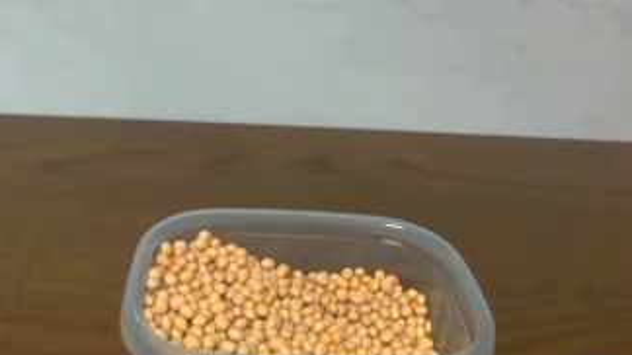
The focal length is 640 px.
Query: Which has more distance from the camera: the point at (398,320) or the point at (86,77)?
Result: the point at (86,77)
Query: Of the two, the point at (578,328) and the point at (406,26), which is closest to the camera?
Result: the point at (578,328)
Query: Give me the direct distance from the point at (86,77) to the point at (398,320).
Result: 40.1 centimeters
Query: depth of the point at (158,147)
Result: 55.8 centimeters
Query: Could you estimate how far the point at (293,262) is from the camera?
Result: 33.5 centimeters
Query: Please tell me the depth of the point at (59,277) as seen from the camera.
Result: 37.7 centimeters
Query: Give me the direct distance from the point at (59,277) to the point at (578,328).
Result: 32.3 centimeters
